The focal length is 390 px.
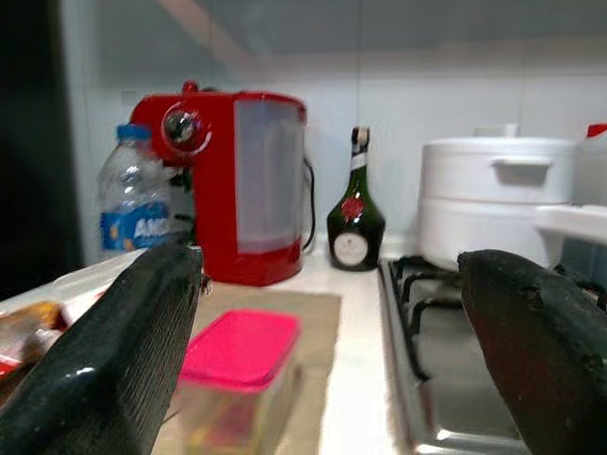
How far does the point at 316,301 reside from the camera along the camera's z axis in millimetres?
510

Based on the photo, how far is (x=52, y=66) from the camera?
2.618 feet

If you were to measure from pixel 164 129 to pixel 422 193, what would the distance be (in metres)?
0.373

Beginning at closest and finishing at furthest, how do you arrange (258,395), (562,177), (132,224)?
(258,395) < (132,224) < (562,177)

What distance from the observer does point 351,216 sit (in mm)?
627

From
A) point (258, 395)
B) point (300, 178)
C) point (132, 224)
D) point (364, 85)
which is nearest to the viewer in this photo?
point (258, 395)

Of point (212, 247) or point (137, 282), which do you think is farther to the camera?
point (212, 247)

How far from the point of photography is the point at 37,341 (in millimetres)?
314

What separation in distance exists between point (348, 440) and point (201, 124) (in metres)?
0.427

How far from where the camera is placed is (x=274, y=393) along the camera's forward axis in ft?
0.765

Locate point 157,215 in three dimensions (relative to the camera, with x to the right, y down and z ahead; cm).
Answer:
(-13.6, -0.6, 35.6)

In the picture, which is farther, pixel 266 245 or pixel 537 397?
pixel 266 245

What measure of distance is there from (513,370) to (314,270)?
573 mm

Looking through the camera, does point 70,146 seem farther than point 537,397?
Yes

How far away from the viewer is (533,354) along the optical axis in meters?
0.070

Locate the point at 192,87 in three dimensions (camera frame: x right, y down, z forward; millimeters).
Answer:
(-183, -221, 628)

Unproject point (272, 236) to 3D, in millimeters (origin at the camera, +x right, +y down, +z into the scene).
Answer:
(-46, 21, 567)

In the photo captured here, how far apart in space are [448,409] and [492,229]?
0.247 meters

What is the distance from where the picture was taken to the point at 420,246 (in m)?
0.540

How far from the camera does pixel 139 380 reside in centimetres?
6.3

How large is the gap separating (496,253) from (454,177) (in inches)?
16.27

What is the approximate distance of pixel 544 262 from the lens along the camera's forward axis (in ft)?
1.510

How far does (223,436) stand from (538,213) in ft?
1.328
